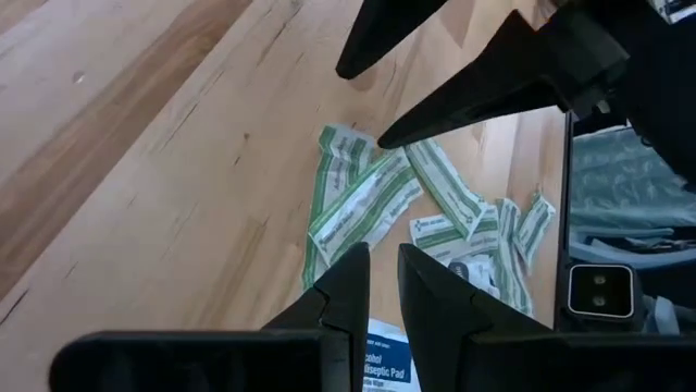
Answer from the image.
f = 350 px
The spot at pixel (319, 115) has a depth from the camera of 16.9 centimeters.
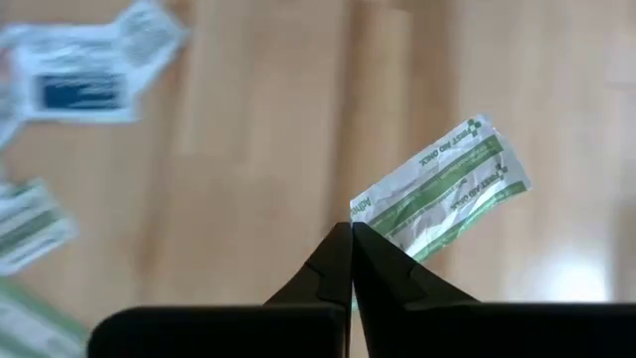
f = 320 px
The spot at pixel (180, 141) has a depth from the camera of 17.7 centimeters.
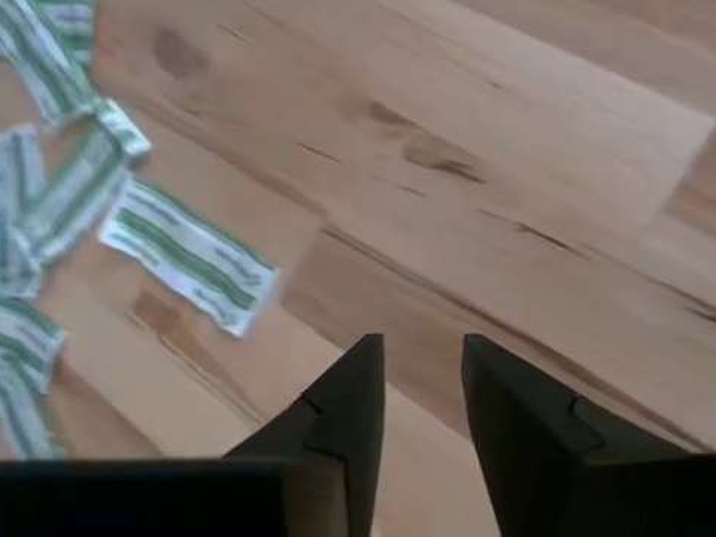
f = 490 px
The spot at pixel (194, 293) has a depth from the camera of 21.2 centimeters.
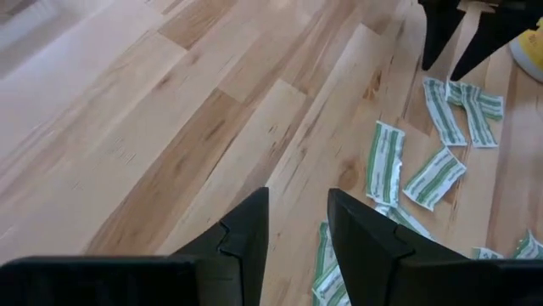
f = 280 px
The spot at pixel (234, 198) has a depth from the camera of 22.8 centimeters.
